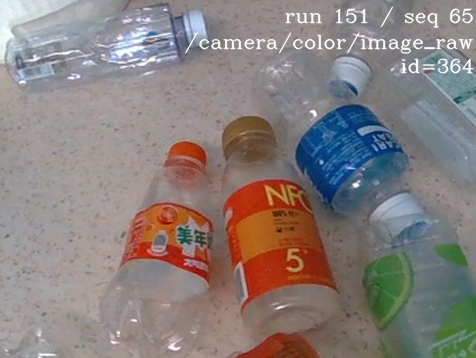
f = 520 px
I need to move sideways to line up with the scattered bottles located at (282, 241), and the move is 39 mm right.
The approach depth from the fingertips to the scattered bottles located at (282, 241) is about 175 mm.
